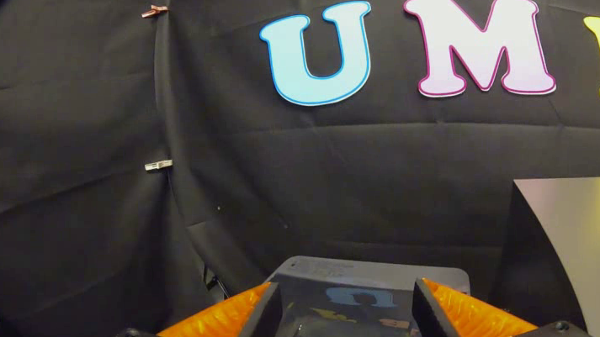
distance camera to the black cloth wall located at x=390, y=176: 64.8 cm.
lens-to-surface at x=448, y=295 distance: 11.1 cm.
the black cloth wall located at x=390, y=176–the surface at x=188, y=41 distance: 93.8 cm.
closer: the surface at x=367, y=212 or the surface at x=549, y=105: The surface at x=549, y=105.
